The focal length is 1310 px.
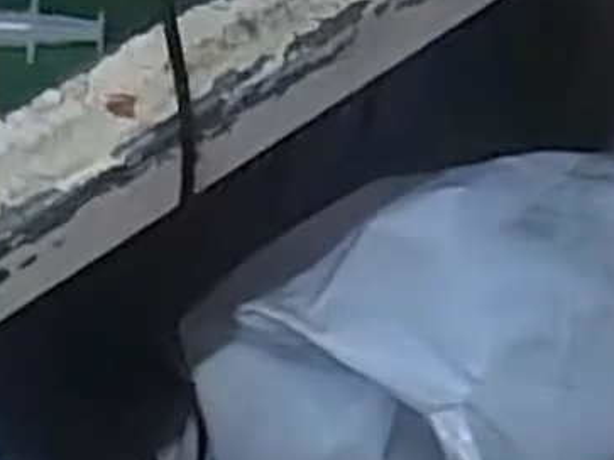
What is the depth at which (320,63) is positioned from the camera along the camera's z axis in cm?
49.5

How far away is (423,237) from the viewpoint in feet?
2.496

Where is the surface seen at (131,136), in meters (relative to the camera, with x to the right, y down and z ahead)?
(-0.060, -0.032, 0.447)

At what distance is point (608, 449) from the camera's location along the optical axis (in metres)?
0.651

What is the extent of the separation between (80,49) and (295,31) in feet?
0.263

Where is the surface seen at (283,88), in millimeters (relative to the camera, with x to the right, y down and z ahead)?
(-9, -52, 486)

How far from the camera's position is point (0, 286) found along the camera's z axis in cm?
43.5

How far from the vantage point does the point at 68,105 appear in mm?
453

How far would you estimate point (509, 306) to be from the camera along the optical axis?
713 millimetres

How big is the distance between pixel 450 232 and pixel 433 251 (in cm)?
1.7

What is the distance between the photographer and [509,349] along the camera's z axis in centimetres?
69.8

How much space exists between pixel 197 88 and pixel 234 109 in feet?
0.052

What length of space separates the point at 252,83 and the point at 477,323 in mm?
283

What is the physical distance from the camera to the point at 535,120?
4.966ft

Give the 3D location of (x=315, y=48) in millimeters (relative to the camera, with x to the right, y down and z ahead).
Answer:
(2, -67, 491)

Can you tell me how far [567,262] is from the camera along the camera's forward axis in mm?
718
